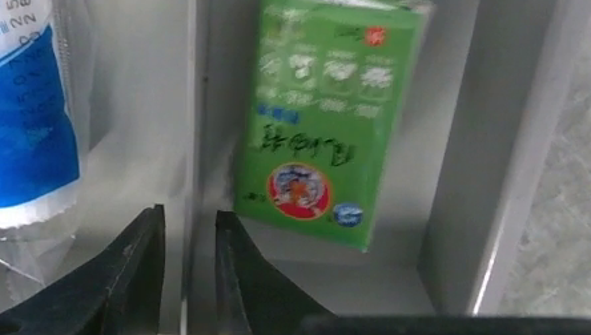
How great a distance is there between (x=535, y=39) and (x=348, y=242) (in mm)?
58

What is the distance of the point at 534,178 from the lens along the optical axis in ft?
0.44

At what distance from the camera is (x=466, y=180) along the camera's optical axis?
0.15 meters

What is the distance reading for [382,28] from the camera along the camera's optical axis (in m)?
0.12

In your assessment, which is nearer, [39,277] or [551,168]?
[39,277]

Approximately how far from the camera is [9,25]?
0.354 ft

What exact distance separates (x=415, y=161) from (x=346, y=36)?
0.174 feet

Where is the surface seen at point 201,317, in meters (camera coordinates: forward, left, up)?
(0.150, 0.025, -0.039)

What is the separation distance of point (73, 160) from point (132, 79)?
2.6cm

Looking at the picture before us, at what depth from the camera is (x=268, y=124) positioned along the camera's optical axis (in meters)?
0.13

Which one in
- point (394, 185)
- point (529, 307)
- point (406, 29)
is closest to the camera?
point (406, 29)

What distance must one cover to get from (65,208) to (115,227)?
0.097 feet

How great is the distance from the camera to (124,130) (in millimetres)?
151

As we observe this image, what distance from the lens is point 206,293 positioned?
152 mm

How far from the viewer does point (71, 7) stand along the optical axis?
0.13 meters

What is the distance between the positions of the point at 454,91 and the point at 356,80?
4.1 centimetres

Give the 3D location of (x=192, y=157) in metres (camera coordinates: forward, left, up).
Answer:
(0.135, 0.025, 0.002)

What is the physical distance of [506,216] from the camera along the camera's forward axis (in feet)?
0.44

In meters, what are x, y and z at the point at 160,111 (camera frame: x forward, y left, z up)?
(0.149, 0.036, 0.015)

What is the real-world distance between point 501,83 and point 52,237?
11.2cm

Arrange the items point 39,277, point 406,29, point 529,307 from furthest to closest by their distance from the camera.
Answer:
point 529,307, point 39,277, point 406,29

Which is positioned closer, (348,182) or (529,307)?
(348,182)

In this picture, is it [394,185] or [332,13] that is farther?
[394,185]
